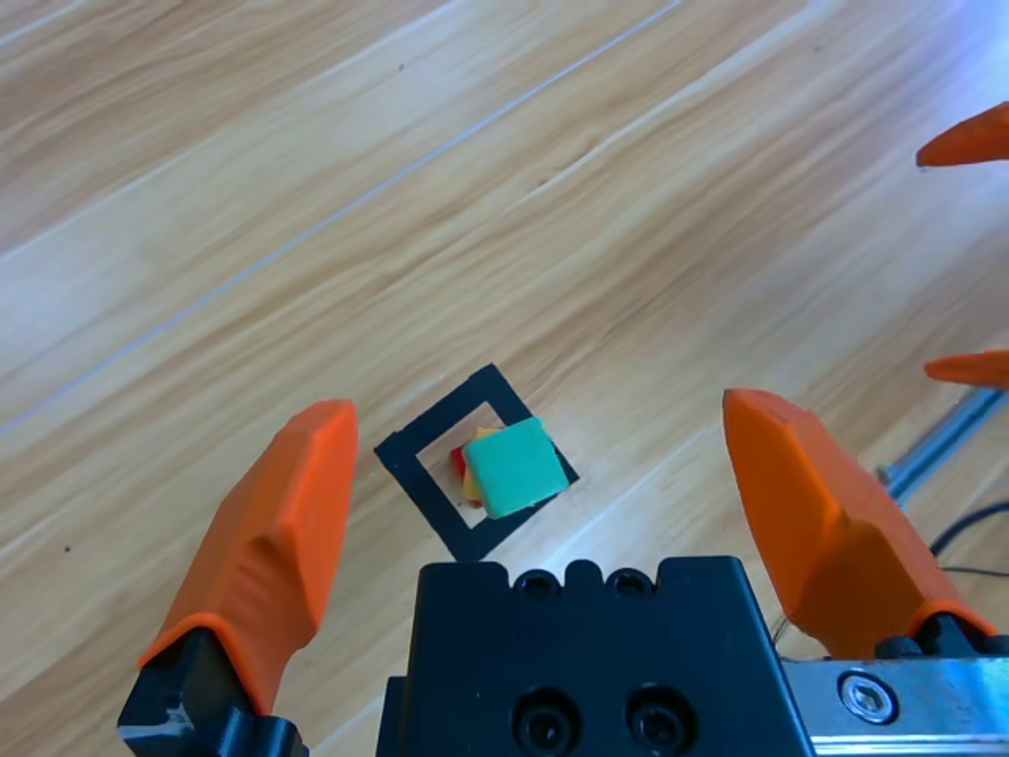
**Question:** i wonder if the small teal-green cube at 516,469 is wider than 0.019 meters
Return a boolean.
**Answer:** true

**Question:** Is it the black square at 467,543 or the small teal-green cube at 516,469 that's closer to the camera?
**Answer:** small teal-green cube

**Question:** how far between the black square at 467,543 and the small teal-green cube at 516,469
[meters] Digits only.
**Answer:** 0.129

